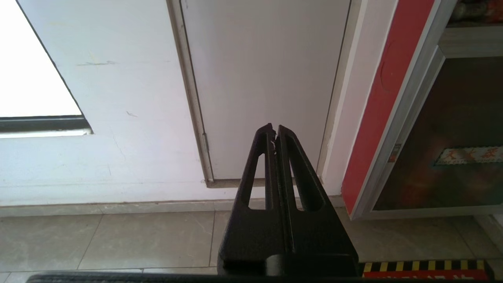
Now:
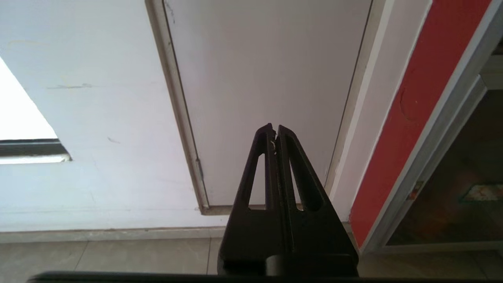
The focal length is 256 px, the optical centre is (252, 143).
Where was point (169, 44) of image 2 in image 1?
[182, 26]
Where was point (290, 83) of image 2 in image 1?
[285, 61]
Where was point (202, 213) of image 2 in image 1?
[207, 185]
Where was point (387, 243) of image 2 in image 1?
[374, 208]
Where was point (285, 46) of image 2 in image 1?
[281, 27]
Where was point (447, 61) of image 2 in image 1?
[413, 36]
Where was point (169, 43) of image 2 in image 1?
[182, 25]
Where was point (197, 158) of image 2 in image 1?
[204, 132]
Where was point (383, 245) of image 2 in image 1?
[370, 210]
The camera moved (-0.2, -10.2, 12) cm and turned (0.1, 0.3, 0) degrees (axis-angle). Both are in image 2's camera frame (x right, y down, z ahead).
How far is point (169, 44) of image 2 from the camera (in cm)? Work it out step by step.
Match in image 1: (182, 26)
Lens distortion: small
Without the rotation = (182, 26) rotated by (-0.1, -0.3, 0) degrees = (181, 26)
Disparity in y = 26 - 44 = -18 px
Pixels from centre = 26 - 143 = -117 px
Depth = (focal length × move down - pixels from centre × move ahead) / disparity = (256 × (-10.2) - (-117) × 12) / (-18) = (-2611.2 - (-1404)) / (-18) = -1207.2 / (-18) = 67.1 cm
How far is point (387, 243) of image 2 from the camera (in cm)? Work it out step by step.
Match in image 1: (374, 208)
Lens distortion: small
Without the rotation = (374, 208) rotated by (-0.1, -0.3, 0) degrees = (372, 208)
Disparity in y = 208 - 243 = -35 px
Pixels from centre = 208 - 143 = 65 px
Depth = (focal length × move down - pixels from centre × move ahead) / disparity = (256 × (-10.2) - 65 × 12) / (-35) = (-2611.2 - 780) / (-35) = -3391.2 / (-35) = 96.9 cm
